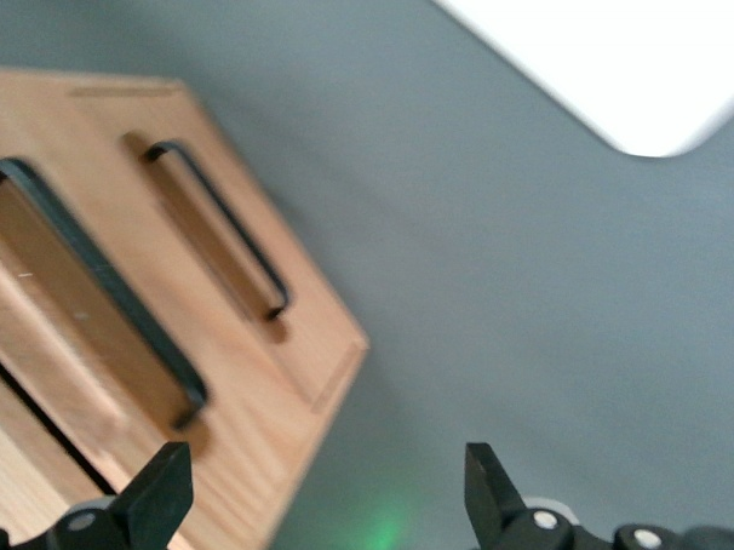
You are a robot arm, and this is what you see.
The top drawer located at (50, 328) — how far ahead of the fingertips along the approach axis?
Looks like 0.078 m.

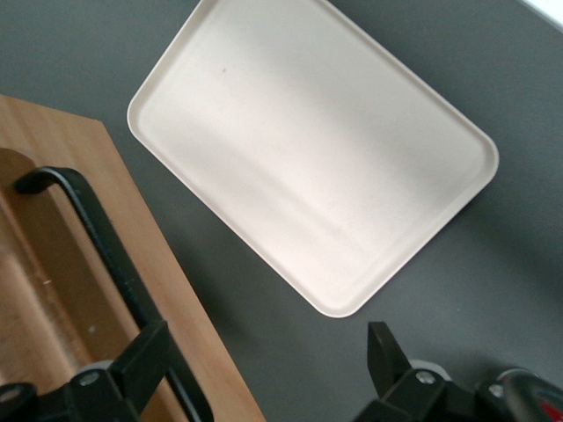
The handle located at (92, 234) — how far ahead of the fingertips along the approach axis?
Looks like 0.021 m.

